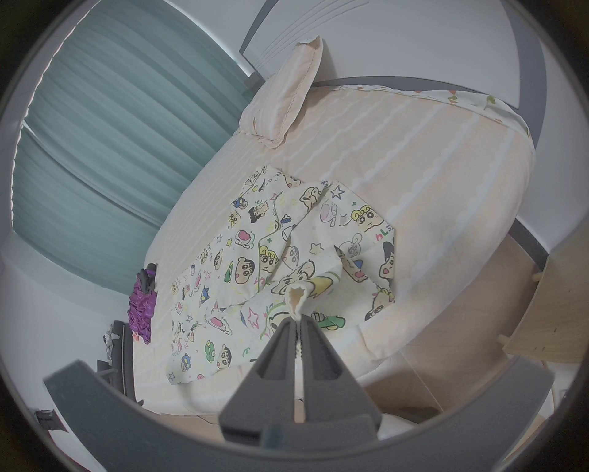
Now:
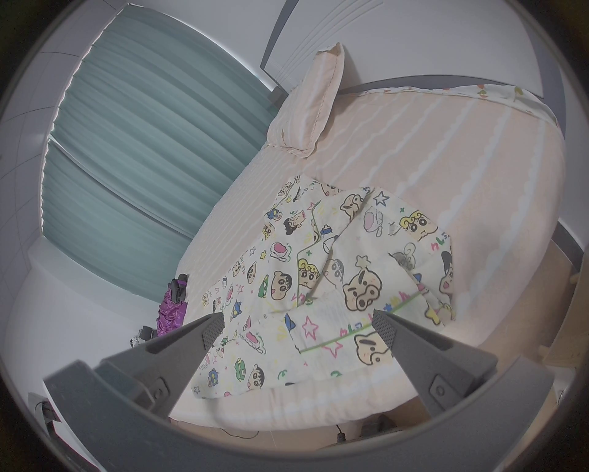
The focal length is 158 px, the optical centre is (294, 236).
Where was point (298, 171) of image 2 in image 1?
[266, 160]
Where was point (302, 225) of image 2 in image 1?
[266, 214]
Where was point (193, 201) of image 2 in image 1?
[161, 186]
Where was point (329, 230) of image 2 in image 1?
[289, 219]
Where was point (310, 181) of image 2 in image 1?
[275, 172]
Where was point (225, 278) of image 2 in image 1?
[193, 266]
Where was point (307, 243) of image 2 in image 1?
[269, 231]
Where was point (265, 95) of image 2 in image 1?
[241, 80]
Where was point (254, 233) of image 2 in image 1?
[221, 221]
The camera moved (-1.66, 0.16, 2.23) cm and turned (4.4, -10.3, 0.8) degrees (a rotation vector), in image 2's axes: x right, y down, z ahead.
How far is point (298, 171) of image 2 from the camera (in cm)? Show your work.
Match in image 1: (266, 160)
Lens distortion: small
Corrected for the turn = (266, 160) rotated by (-4.4, 10.3, -0.8) degrees = (294, 176)
Shift in y = 176 − 171 = 5 px, too small to triangulate
Depth ≈ 46.2 cm
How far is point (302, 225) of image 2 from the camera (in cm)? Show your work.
Match in image 1: (266, 214)
Lens distortion: small
Corrected for the turn = (266, 214) rotated by (-4.4, 10.3, -0.8) degrees = (295, 227)
Shift in x = 295 − 302 = -7 px, too small to triangulate
Depth ≈ 32.5 cm
